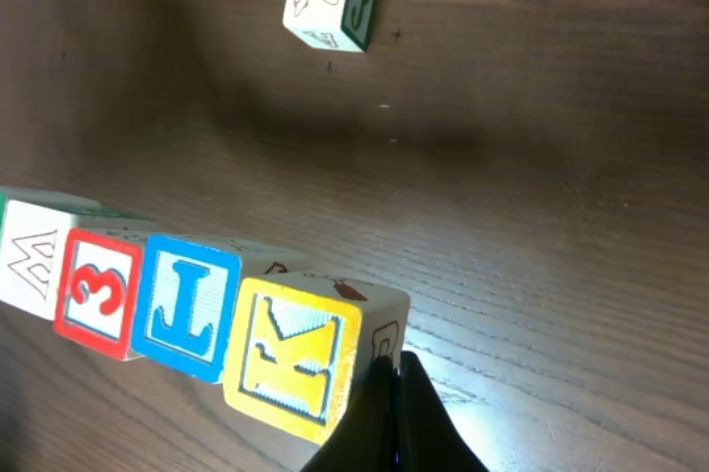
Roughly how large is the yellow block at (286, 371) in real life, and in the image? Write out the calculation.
Actual size ≈ 2.7 cm
Edge pixels: (273, 425), (306, 293)
Size in pixels = √((306 - 273)² + (425 - 293)²) = 136 px
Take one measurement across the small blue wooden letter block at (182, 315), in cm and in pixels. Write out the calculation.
Actual size ≈ 2.9 cm
Edge pixels: (172, 367), (196, 245)
Size in pixels = √((196 - 172)² + (367 - 245)²) = 124 px
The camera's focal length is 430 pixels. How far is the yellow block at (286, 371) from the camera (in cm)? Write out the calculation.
Distance from the camera = focal length × actual size / size in pixels = 430 × 2.7 / 136 = 8.5 cm
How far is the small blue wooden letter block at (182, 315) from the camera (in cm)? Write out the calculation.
Distance from the camera = focal length × actual size / size in pixels = 430 × 2.9 / 124 = 10.1 cm
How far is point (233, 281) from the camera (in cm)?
9.5
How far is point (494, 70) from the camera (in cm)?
19.0
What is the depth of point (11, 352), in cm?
30.2
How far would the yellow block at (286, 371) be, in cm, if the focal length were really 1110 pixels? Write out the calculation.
Distance from the camera = focal length × actual size / size in pixels = 1110 × 2.7 / 136 = 22.0 cm
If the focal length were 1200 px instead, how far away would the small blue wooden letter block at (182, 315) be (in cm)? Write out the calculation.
Distance from the camera = focal length × actual size / size in pixels = 1200 × 2.9 / 124 = 28.1 cm
